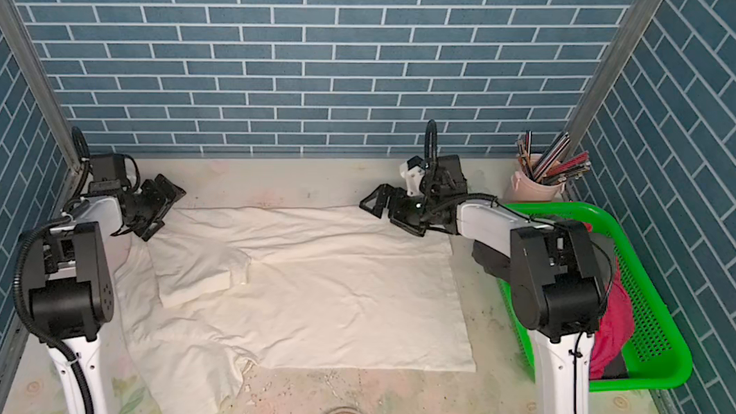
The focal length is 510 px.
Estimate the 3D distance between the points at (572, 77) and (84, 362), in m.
1.082
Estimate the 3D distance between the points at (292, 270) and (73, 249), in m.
0.495
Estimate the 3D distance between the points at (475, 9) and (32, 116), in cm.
93.1
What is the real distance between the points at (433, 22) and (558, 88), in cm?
35.2
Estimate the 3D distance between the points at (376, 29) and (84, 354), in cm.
77.3
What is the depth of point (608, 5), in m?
0.976
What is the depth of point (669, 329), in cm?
86.3
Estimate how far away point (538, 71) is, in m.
1.091
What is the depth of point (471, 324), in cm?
95.8
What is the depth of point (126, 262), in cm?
103.3
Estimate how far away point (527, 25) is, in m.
1.008
